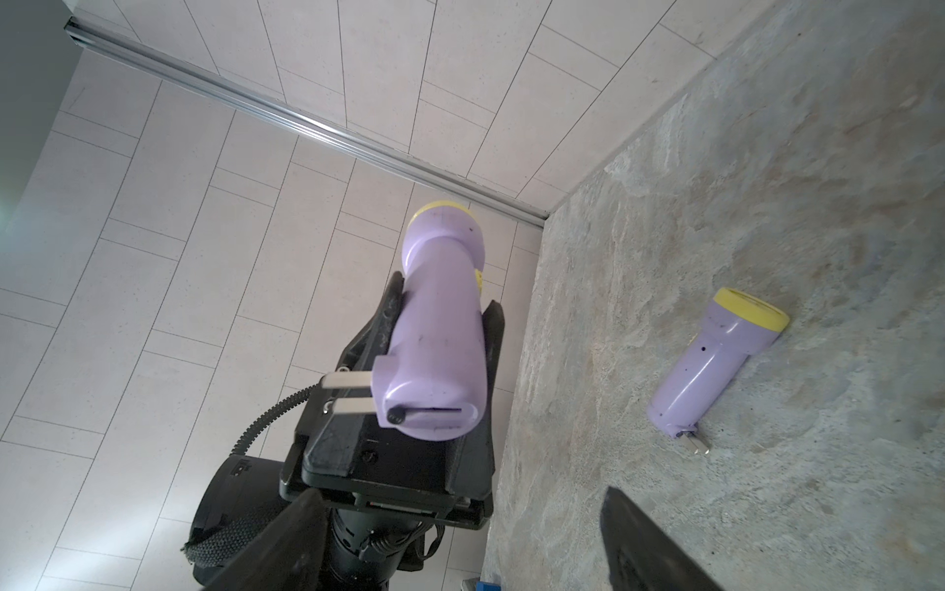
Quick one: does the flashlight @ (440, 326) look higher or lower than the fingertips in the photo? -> higher
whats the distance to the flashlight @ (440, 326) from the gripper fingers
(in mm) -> 60 millimeters
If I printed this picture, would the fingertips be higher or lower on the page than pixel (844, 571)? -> higher
